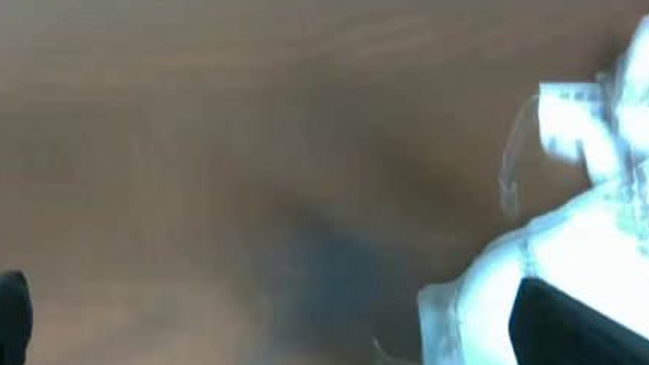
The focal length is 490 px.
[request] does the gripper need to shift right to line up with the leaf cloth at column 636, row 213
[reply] yep
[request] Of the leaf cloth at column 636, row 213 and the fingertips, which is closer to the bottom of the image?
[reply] The fingertips are nearer the bottom of the image than the leaf cloth at column 636, row 213.
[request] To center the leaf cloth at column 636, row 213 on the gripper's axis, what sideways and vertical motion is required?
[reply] The gripper should go 19.8 centimetres to the right and 7.7 centimetres down.
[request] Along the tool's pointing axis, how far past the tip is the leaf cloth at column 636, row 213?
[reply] Roughly 15.1 centimetres ahead of the tips.
